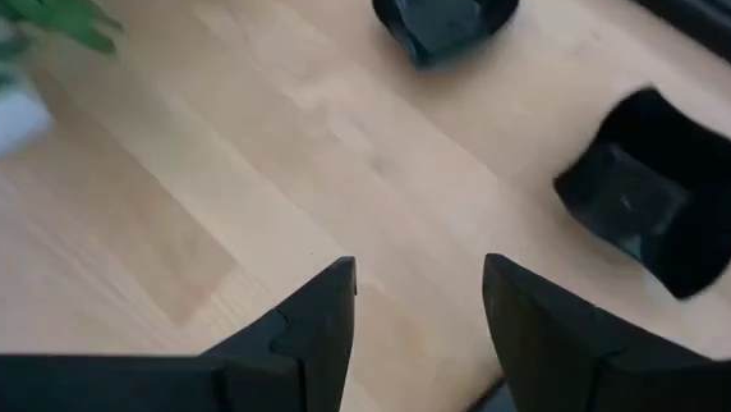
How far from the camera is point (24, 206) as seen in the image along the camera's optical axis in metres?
0.26

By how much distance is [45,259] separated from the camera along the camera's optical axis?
0.811 feet

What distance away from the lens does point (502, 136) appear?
0.820 feet

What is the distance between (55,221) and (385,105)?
213 millimetres

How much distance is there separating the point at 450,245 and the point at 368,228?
0.157ft

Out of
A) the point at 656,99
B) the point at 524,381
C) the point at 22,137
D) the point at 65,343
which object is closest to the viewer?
the point at 524,381

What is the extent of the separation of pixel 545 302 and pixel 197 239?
21.5 cm

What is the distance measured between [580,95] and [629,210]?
0.08 m

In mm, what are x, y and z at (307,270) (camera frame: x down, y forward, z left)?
(37, 237, 33)

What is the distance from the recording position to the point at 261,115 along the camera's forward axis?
0.862ft

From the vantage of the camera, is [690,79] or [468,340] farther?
[690,79]

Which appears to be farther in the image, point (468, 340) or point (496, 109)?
point (496, 109)

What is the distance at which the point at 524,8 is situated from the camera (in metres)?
0.27

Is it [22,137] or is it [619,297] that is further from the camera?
[22,137]

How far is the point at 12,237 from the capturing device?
0.25 meters

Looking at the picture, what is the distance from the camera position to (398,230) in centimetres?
24.0

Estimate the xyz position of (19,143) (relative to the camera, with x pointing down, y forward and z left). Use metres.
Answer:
(-0.039, 0.263, 0.218)

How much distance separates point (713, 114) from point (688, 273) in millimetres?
112

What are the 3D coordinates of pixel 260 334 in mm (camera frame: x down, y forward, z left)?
(20, 65, 16)

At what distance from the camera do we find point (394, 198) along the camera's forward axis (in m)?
0.24

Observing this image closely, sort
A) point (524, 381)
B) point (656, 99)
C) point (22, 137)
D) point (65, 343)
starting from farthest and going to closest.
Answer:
point (22, 137) → point (65, 343) → point (656, 99) → point (524, 381)

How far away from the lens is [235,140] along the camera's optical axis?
26.0cm

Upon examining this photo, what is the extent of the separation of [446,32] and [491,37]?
0.03 metres
